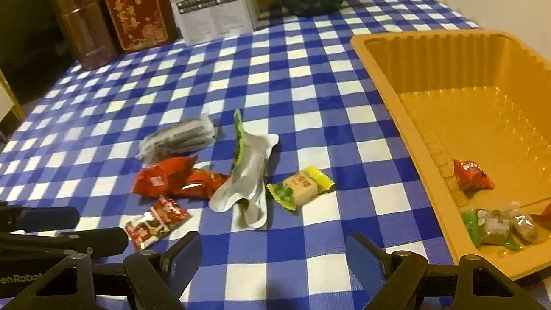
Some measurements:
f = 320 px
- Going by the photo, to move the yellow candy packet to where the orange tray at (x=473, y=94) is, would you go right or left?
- right
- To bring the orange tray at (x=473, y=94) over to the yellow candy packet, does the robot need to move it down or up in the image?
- down
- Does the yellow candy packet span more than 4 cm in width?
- no
